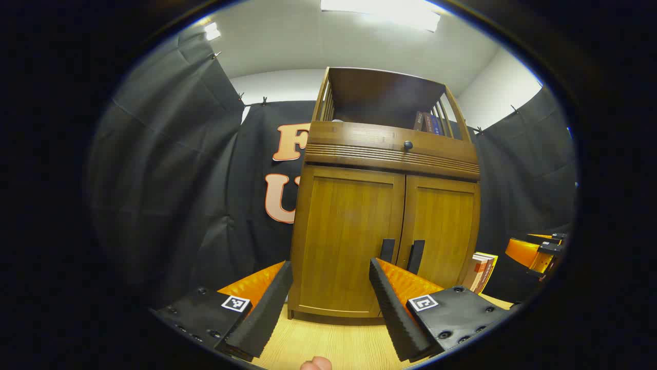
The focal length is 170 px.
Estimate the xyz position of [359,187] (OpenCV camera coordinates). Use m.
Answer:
(0.082, -0.001, 0.414)

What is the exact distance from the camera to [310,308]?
368mm

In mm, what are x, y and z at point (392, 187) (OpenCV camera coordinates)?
(171, -2, 404)

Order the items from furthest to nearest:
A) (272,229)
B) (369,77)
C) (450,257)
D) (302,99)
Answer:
(302,99)
(272,229)
(369,77)
(450,257)

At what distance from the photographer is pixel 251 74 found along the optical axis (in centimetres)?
189.1

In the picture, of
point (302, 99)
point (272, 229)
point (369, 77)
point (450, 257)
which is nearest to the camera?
point (450, 257)

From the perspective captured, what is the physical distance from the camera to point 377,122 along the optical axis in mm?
913

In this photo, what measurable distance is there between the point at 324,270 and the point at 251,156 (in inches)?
37.22

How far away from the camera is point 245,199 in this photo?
3.196 feet

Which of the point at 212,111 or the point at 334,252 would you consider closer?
the point at 334,252

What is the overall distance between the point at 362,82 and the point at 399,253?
0.830m

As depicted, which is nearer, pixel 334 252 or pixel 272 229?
pixel 334 252

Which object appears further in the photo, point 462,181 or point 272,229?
point 272,229

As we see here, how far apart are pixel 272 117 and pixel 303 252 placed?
1090mm

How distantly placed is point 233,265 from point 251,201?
0.505 metres

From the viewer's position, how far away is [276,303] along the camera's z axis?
8.2 centimetres

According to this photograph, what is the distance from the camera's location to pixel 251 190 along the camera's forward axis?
99.8 centimetres

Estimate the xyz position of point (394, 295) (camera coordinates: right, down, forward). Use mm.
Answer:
(41, 75, 74)

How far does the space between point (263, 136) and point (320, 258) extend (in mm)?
982

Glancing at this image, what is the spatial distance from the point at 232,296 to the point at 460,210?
0.538 meters

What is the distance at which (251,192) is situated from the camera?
99.6 centimetres

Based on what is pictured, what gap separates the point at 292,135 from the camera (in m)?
0.985

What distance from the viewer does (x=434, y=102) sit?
618 millimetres
